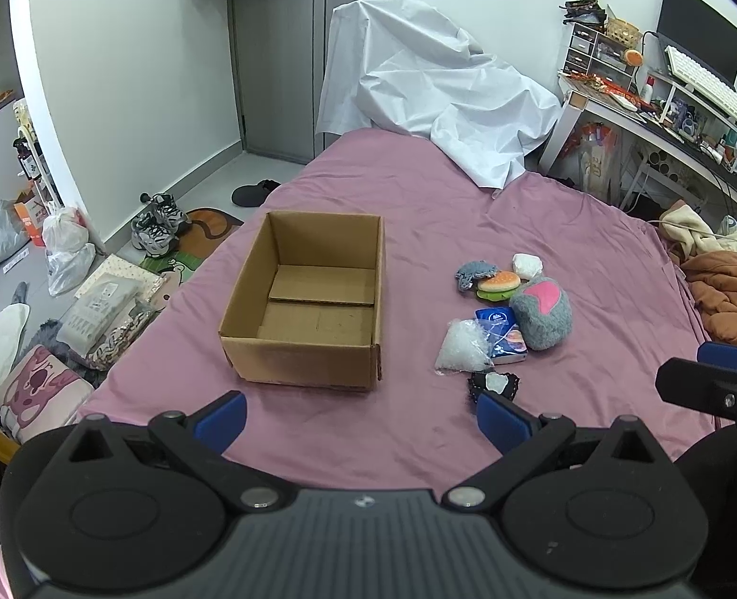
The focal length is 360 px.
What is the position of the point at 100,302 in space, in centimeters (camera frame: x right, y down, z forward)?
(-85.9, 0.4, 90.1)

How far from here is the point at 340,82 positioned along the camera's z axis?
2.799ft

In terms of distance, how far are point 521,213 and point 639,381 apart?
372 mm

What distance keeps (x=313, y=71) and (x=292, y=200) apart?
1004 millimetres

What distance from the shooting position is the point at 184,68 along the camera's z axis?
1.096 metres

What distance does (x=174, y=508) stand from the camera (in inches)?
1.92

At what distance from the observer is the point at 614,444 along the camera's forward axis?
6.7 cm

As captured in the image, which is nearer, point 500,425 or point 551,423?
point 551,423

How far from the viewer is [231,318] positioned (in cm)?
34.1

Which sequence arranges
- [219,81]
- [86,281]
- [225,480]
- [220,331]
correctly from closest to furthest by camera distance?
[225,480], [220,331], [86,281], [219,81]

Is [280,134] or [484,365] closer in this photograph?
[484,365]

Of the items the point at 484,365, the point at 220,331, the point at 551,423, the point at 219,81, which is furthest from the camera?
the point at 219,81

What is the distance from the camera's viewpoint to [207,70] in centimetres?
121.0

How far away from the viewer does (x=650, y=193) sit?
0.925 metres

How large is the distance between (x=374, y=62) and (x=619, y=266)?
2.428 feet

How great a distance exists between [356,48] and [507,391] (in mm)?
882

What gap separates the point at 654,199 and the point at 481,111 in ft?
2.530

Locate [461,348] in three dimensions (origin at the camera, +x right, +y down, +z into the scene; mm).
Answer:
(104, 54, 381)

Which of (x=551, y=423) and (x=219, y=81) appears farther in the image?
(x=219, y=81)

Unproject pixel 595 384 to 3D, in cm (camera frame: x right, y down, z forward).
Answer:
(29.0, 10.6, 37.5)

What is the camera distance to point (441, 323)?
1.452 ft

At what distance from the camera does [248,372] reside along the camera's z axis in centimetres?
35.2

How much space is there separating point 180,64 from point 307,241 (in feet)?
4.204
